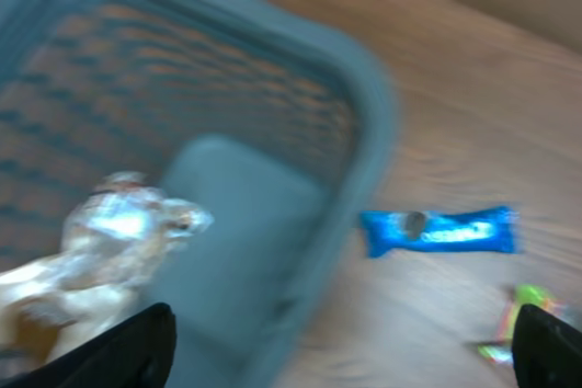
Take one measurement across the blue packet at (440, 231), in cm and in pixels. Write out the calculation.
True size ≈ 18.3 cm
Edges: (367, 234), (512, 229)
Size in the image = √((512 − 367)² + (234 − 229)²) = 145 px
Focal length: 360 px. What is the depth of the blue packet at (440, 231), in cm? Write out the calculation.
Distance from the camera = focal length × true size ÷ size in the image = 360 × 18.3 ÷ 145 = 45.4 cm
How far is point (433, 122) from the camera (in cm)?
51.0
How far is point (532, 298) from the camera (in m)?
0.422
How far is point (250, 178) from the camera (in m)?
0.482
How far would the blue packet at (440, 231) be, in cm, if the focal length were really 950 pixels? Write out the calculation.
Distance from the camera = focal length × true size ÷ size in the image = 950 × 18.3 ÷ 145 = 119.9 cm
